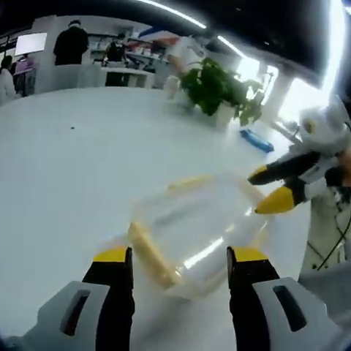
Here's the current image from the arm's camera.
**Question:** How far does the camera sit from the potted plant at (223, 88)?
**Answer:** Around 51.8 cm.

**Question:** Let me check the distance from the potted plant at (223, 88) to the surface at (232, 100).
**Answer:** Around 7.1 cm.

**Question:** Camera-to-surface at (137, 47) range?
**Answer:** Around 342.9 cm.

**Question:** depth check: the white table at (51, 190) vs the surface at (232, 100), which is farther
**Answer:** The surface at (232, 100).

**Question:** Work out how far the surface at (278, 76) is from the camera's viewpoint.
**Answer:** Around 298.6 cm.

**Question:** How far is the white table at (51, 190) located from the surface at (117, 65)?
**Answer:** Around 420.5 cm.

